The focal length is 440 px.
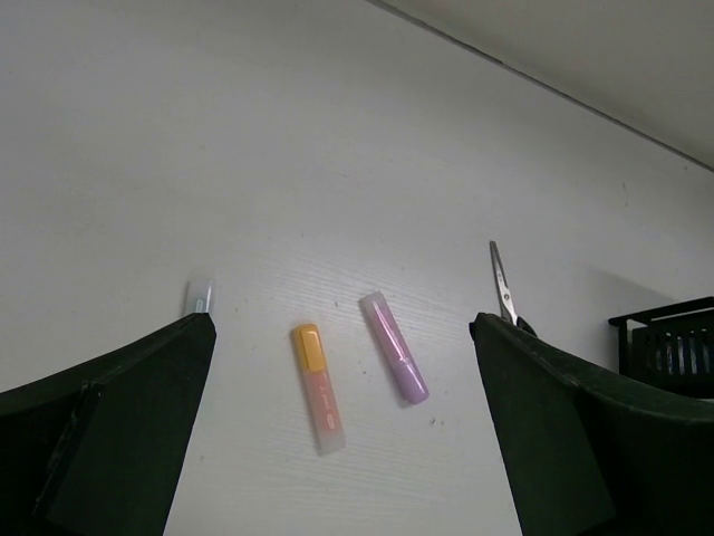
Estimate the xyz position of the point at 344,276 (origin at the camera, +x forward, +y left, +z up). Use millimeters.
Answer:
(452, 17, -2)

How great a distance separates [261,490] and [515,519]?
0.870ft

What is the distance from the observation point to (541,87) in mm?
662

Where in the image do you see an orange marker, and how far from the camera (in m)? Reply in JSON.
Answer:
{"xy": [317, 385], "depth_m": 0.399}

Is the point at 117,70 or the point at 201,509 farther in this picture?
the point at 117,70

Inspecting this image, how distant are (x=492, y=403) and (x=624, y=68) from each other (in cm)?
70.3

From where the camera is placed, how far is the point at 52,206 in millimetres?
373

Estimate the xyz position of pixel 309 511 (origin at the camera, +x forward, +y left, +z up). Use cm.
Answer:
(37.6, 4.4, -20.6)

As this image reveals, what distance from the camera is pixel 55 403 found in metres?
0.074

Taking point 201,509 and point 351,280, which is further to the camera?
point 351,280

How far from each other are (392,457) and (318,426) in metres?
0.081

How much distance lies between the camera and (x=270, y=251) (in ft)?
1.416

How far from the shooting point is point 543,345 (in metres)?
0.110

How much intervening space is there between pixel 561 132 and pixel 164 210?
0.564m

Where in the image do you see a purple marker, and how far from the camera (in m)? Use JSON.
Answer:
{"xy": [394, 363], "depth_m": 0.435}

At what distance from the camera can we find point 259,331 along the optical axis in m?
0.405

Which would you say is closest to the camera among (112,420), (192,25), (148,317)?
(112,420)

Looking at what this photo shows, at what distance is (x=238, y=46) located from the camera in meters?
0.487

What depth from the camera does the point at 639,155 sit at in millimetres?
705
